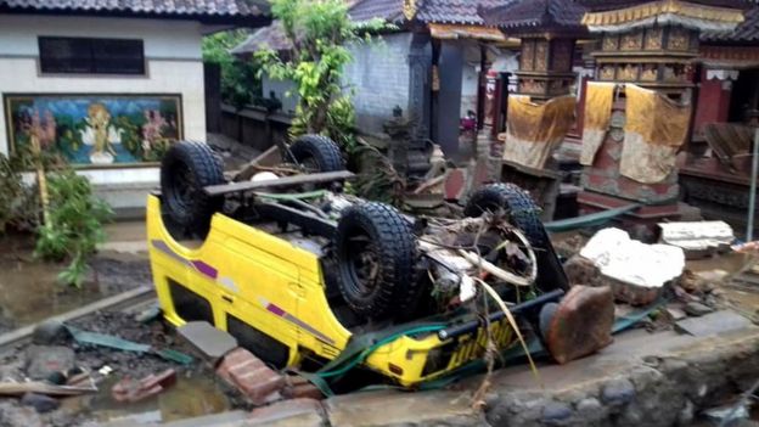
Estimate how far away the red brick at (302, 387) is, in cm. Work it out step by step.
Edge pixels: (280, 391), (322, 393)
True size ~ 29.2 cm
Size in pixels = sqrt((322 - 280)**2 + (393 - 391)**2) = 42 px
Focal length ~ 650 px
Depth = focal length * true size / size in pixels = 650 * 29.2 / 42 = 451.9 cm
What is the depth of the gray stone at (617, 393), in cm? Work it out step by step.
Edge pixels: (600, 392), (634, 392)
True size ~ 25.1 cm
Size in pixels = 634 - 600 = 34 px
Depth = focal length * true size / size in pixels = 650 * 25.1 / 34 = 479.9 cm
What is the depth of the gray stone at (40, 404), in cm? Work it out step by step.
Edge pixels: (21, 400), (58, 406)
True size ~ 28.0 cm
Size in pixels = sqrt((58 - 21)**2 + (406 - 400)**2) = 37 px
Depth = focal length * true size / size in pixels = 650 * 28.0 / 37 = 491.9 cm
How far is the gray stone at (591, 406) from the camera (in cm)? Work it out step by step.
Edge pixels: (576, 408), (601, 403)
True size ~ 18.0 cm
Size in pixels = sqrt((601 - 576)**2 + (408 - 403)**2) = 25 px
Depth = focal length * true size / size in pixels = 650 * 18.0 / 25 = 468.0 cm
